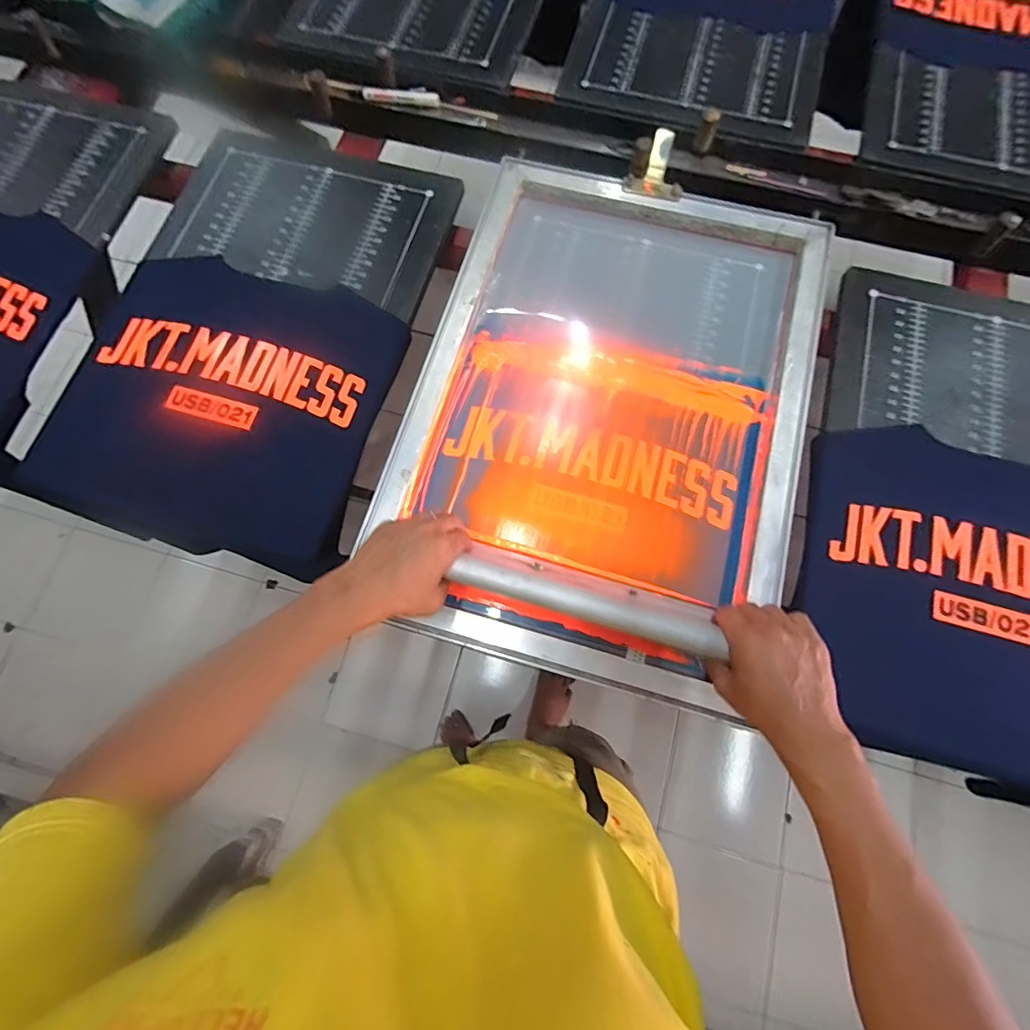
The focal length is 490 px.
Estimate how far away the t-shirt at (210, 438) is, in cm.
65.2
